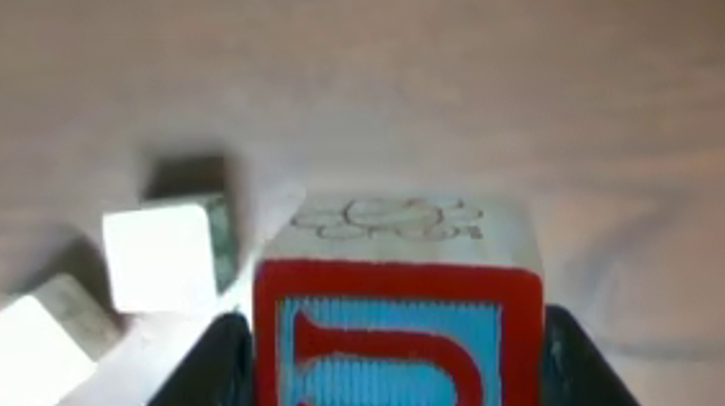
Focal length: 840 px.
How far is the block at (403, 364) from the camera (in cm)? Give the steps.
Actual span ≈ 2.8 cm
Edges: (258, 359), (535, 370)
Span in the image = √((535 − 258)² + (370 − 359)²) = 277 px
Distance = focal length × actual span / span in the image = 840 × 2.8 / 277 = 8.5 cm
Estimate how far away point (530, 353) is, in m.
0.08
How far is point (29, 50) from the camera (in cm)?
28.5
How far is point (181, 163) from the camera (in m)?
0.28
